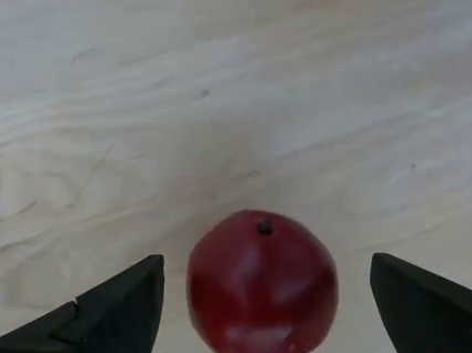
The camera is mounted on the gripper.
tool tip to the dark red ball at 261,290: 1.7 cm
